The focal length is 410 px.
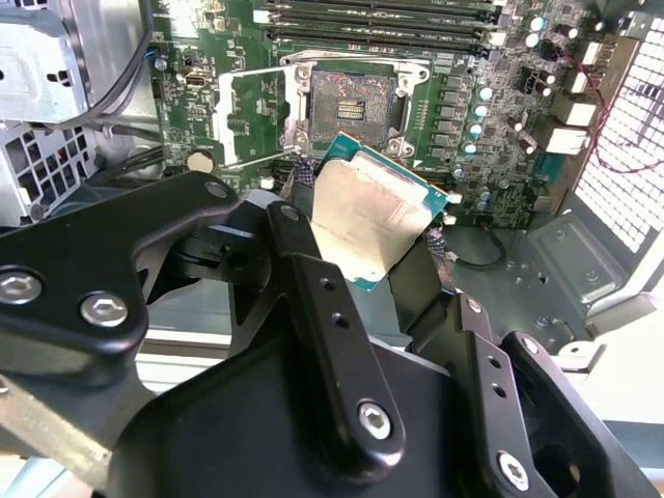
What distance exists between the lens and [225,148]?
261mm

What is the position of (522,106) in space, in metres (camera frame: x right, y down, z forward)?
(0.138, -0.101, 0.293)

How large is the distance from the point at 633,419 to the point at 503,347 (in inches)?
8.68

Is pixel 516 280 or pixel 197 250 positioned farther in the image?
pixel 516 280

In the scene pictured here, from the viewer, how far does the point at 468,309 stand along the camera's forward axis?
4.50 inches

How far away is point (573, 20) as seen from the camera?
0.855 ft

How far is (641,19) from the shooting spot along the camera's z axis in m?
0.234

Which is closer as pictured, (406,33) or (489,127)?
(406,33)

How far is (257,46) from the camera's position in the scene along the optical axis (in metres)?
0.275

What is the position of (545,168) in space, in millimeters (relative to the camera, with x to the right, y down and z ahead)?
(166, -61, 316)

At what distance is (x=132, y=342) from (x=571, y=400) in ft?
0.307

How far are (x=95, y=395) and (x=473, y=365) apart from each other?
72mm

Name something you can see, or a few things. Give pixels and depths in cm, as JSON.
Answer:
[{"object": "cpu cover", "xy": [250, 115], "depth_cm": 30.2}]

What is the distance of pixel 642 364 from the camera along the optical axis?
23.2 centimetres

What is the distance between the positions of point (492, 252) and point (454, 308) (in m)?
0.229

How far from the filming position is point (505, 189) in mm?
332

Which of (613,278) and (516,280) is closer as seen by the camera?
(613,278)

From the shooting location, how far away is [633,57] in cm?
24.1
